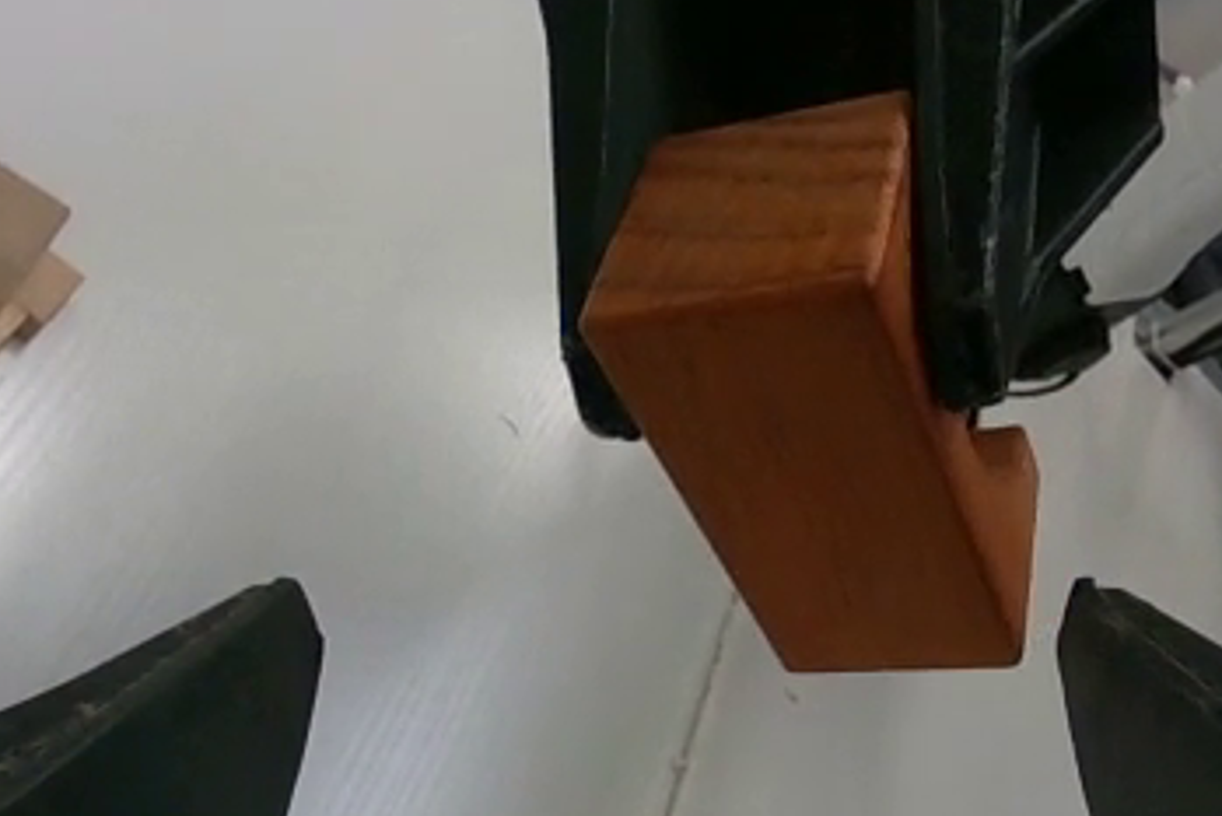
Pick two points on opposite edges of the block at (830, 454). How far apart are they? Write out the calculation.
Actual size: about 6.4 cm
Endpoints: (713, 130), (908, 670)
Apparent size = sqrt((908 - 713)^2 + (670 - 130)^2) = 574 px
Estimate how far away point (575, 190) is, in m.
0.143
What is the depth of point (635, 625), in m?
0.573
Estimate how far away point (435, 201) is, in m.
0.587
